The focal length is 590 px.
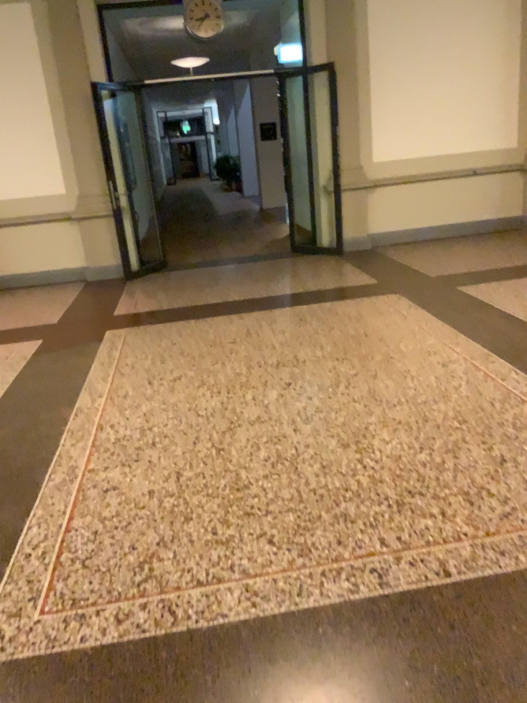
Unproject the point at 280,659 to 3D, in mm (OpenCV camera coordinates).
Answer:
(52, 926, 1727)

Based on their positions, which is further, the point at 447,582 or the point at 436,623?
the point at 447,582

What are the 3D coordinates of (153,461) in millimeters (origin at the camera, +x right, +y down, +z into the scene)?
(-541, 586, 2930)

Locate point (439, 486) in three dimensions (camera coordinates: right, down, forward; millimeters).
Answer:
(749, 602, 2488)

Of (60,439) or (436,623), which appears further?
(60,439)

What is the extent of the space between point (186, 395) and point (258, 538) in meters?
1.53

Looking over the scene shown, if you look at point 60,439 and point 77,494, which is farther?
point 60,439

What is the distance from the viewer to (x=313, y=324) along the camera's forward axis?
4.81m

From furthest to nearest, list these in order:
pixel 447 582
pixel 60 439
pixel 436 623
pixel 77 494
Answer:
1. pixel 60 439
2. pixel 77 494
3. pixel 447 582
4. pixel 436 623

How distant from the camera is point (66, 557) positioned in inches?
89.3

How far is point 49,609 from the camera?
2.01 meters

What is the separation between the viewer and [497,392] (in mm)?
3322

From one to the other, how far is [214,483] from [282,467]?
0.33 meters

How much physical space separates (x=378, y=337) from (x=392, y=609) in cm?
272

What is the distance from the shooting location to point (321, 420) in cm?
319

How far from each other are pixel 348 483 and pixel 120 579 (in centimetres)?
103

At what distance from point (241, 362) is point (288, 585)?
2.24 metres

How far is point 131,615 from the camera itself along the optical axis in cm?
196

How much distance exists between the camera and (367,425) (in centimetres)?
308

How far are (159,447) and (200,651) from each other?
4.53 ft

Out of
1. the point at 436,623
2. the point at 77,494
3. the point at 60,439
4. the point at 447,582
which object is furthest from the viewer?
the point at 60,439

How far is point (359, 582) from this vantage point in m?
2.00

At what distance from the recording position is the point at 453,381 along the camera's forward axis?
352 centimetres
